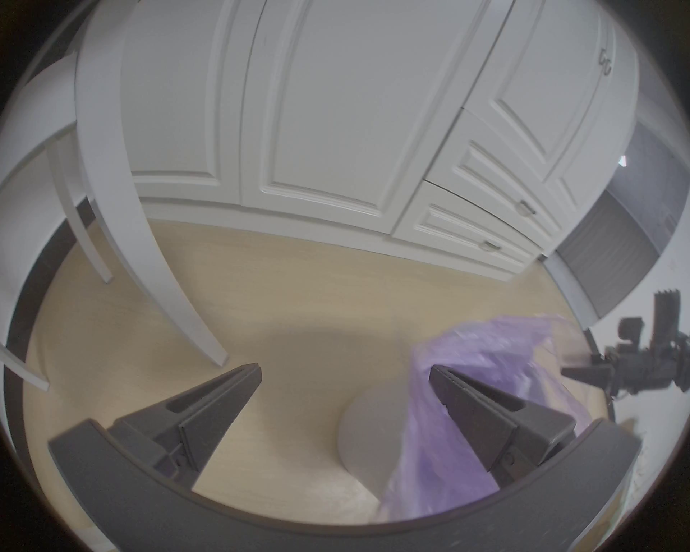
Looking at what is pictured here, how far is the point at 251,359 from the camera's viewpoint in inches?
11.43

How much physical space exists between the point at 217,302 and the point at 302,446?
307mm

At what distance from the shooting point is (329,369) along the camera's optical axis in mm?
323

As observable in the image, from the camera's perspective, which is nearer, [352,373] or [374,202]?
[352,373]

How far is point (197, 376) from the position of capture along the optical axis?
0.237m

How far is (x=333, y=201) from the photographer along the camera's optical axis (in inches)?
16.86

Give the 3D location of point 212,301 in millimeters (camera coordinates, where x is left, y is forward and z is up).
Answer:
(270, 329, -50)

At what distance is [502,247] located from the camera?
581 millimetres

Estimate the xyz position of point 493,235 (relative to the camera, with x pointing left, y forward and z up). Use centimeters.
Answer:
(-51.5, 53.3, 14.5)

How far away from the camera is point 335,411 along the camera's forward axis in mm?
276

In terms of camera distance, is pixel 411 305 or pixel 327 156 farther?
pixel 411 305

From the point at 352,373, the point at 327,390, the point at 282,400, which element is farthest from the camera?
the point at 352,373

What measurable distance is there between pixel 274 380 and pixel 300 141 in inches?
17.42

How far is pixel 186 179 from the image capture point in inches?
12.68

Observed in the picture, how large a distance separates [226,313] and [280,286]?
129 millimetres

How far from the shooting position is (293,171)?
0.358 meters

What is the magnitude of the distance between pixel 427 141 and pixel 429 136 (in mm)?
12

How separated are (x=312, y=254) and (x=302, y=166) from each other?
0.226m

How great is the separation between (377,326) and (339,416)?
0.684 feet

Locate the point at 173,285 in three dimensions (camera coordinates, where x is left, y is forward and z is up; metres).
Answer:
(0.144, 0.121, -0.007)

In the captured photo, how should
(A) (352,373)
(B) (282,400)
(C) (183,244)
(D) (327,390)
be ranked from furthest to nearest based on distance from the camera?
1. (C) (183,244)
2. (A) (352,373)
3. (D) (327,390)
4. (B) (282,400)

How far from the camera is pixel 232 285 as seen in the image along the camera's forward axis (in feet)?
1.205

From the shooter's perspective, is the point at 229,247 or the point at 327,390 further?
the point at 229,247
